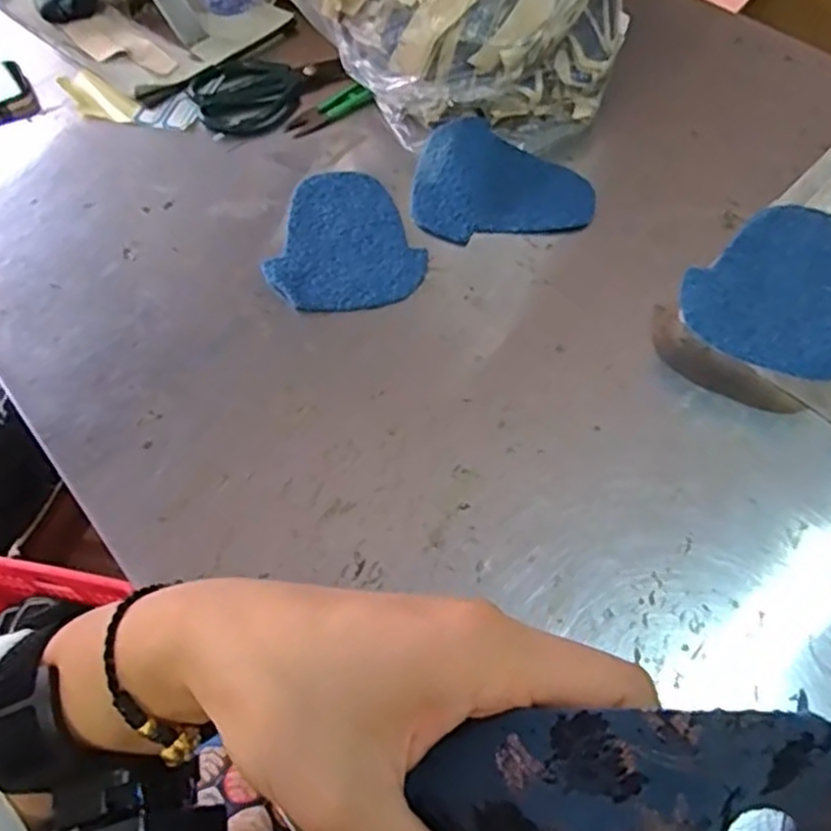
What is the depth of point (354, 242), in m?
0.593
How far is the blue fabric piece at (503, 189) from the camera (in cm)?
60.2
